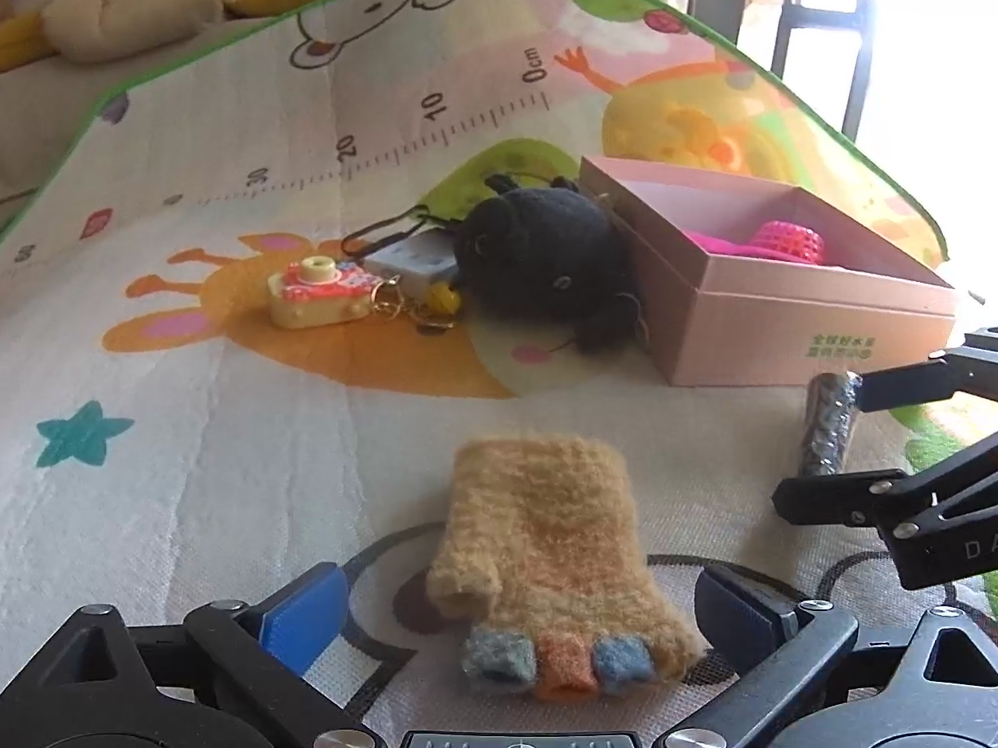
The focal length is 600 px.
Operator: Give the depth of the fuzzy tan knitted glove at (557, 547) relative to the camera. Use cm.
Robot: 17.0 cm.
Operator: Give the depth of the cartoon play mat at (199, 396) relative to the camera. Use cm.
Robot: 23.5 cm.
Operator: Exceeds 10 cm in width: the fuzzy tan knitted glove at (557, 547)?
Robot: Nope.
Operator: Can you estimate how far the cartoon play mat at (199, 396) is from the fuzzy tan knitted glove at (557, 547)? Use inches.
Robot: 6.7 in.
